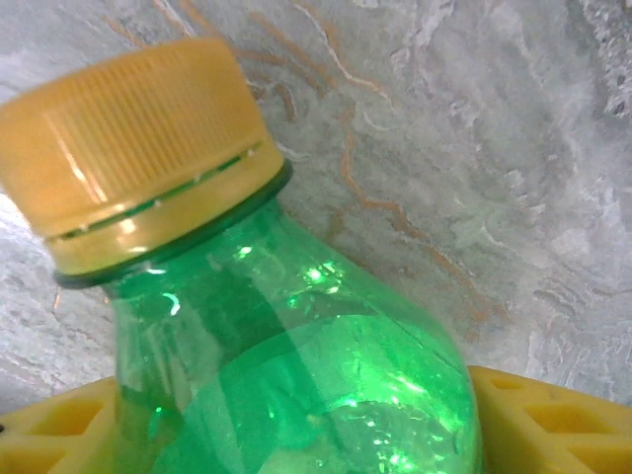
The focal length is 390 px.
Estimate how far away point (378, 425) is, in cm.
6.5
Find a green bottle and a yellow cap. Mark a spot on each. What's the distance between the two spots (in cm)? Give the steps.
Green bottle: at (296, 375), depth ≈ 6.7 cm
Yellow cap: at (138, 138), depth ≈ 6.5 cm
Difference across the image ≈ 4.9 cm
Depth difference = 6.7 - 6.5 = 0.2 cm
Distance = √(difference across the image² + depth difference²) = √(4.9² + 0.2²) = 4.9 cm
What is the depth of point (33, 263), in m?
0.09
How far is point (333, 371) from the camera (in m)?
0.07
